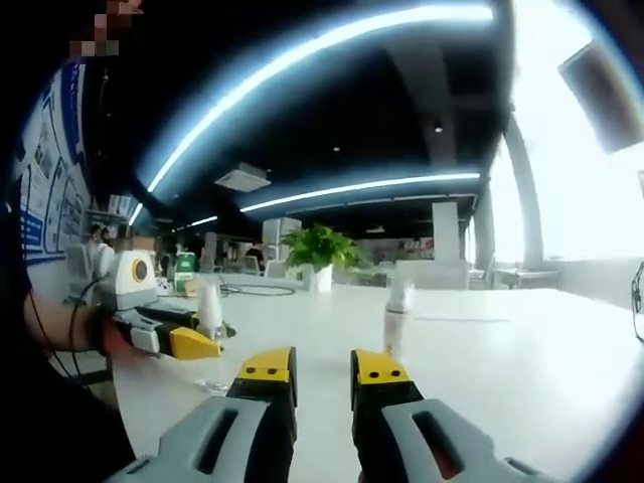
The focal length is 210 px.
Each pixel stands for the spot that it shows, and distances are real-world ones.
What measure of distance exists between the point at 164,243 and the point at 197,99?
4.535m

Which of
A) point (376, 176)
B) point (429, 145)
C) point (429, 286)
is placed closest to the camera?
point (429, 286)

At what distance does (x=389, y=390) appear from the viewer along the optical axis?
6.6 cm

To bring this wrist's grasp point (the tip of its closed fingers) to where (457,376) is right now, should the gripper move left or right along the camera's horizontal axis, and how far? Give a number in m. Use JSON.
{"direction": "right", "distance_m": 0.139}

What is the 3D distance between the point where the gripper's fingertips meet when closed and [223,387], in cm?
15.8

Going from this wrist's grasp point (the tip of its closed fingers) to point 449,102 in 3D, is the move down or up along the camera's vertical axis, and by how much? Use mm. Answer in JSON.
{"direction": "up", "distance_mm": 1748}

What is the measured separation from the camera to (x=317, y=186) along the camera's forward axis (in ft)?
13.575

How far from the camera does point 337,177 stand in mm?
3793

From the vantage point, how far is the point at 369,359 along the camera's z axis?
0.090 m

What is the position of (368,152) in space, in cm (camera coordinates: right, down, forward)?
(57.1, -147.0, 301.4)

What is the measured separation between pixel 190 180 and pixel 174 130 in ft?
5.417

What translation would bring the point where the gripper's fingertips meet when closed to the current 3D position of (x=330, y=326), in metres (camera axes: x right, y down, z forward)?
(-0.013, 0.113, 0.312)

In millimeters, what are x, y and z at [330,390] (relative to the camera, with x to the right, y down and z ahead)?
(-1, 150, 189)

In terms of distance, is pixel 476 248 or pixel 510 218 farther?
pixel 476 248

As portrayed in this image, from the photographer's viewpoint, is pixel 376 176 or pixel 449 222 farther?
pixel 449 222

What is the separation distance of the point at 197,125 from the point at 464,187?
188.37 inches

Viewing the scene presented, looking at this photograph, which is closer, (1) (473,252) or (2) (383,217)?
(1) (473,252)

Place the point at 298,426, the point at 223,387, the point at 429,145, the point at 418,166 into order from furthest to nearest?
the point at 418,166
the point at 429,145
the point at 223,387
the point at 298,426

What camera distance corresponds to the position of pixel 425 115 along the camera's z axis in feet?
6.810

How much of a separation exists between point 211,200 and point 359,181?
3.440 m

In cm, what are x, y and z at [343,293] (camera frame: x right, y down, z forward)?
(5.5, 20.4, 95.5)

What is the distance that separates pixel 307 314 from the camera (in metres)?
0.538

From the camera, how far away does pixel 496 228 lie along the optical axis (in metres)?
2.754

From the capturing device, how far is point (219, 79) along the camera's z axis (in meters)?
1.534

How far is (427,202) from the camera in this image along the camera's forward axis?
4.528 m

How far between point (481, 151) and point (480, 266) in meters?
2.358

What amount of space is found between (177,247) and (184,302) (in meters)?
5.670
